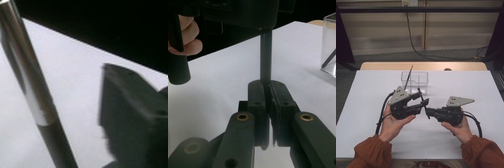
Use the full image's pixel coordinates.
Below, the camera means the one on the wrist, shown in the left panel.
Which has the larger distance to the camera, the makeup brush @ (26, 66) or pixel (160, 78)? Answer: pixel (160, 78)
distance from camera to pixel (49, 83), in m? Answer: 0.429
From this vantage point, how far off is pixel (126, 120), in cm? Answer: 9.2
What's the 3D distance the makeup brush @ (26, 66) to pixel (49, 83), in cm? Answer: 35.3
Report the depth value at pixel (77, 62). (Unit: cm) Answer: 50.2
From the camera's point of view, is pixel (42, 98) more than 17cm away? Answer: Nope.
